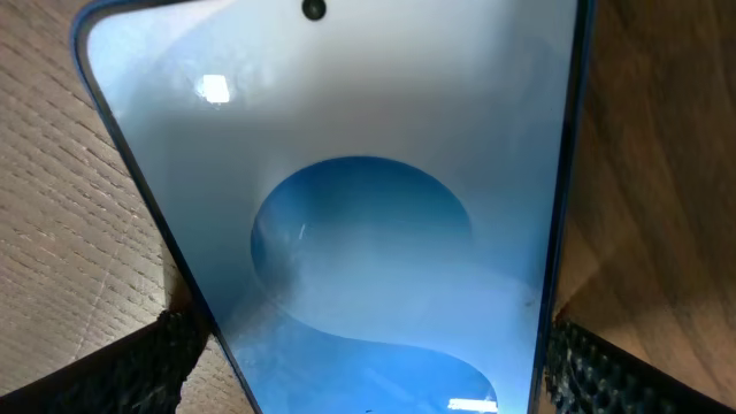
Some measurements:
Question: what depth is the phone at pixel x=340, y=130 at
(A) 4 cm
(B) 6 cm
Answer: B

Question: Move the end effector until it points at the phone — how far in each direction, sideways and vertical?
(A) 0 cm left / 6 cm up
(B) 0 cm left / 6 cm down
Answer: A

